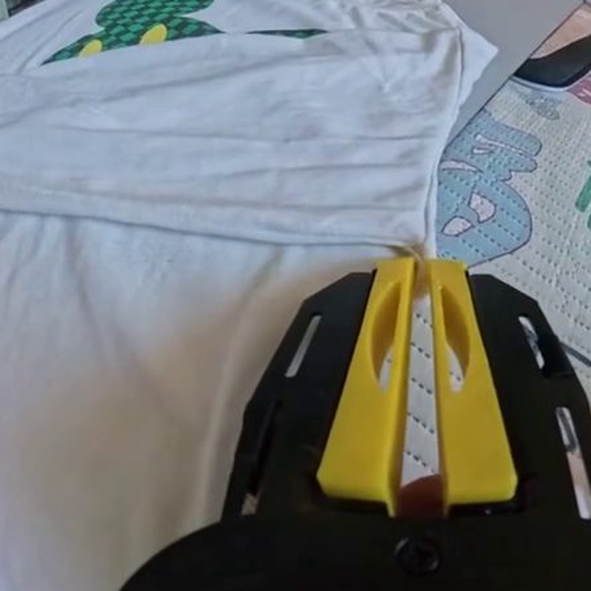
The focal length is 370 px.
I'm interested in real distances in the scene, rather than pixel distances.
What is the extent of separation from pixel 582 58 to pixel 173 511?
736 mm

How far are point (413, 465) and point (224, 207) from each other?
6.45 inches

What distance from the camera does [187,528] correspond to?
14.6 centimetres

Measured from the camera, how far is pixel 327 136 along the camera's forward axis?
0.750 ft

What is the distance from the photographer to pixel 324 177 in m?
0.21

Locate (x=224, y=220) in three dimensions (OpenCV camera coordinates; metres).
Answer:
(-0.040, -0.040, 0.203)

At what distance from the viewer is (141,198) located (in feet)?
0.70

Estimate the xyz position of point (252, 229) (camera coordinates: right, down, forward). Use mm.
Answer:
(-24, -34, 200)

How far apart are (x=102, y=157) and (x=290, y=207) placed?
0.445ft

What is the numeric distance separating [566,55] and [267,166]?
0.54m

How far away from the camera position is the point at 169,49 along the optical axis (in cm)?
28.3

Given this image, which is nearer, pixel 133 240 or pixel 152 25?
pixel 133 240

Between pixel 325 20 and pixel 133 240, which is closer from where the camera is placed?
pixel 133 240

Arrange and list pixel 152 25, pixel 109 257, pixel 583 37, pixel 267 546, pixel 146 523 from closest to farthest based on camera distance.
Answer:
1. pixel 267 546
2. pixel 146 523
3. pixel 109 257
4. pixel 152 25
5. pixel 583 37

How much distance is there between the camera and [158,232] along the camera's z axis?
0.20m

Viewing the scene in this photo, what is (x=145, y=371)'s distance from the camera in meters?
0.17

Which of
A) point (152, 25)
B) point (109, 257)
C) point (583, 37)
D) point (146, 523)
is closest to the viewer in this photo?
point (146, 523)

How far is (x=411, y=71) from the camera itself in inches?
10.44

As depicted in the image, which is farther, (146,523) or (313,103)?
(313,103)

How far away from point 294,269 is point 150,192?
0.10 meters

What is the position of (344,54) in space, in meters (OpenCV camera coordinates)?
(0.028, -0.197, 0.267)

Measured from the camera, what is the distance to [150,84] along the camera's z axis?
258 mm
